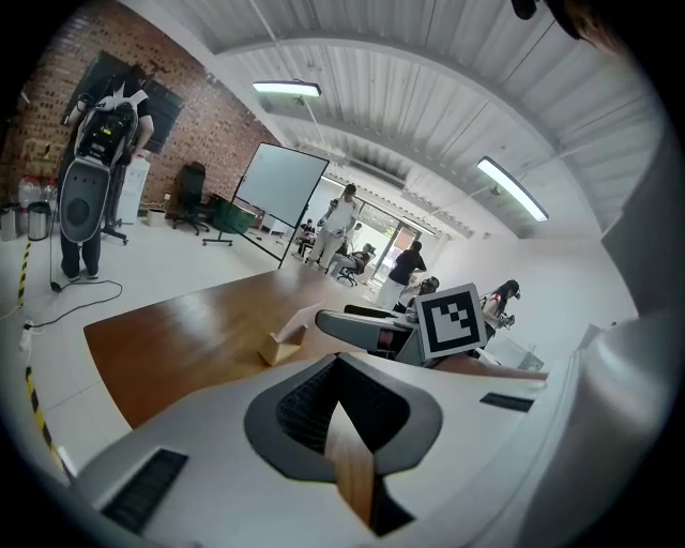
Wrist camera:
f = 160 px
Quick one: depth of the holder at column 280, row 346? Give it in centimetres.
Depth: 28.4 centimetres.
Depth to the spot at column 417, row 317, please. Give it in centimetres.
Maybe 15.6 centimetres.
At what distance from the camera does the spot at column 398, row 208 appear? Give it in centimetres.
Maybe 502.5 centimetres.
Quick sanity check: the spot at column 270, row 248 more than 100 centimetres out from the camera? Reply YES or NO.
YES.
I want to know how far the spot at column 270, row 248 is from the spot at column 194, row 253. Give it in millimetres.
I get 1857 millimetres.
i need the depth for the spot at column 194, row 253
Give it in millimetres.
Approximately 1678 millimetres.
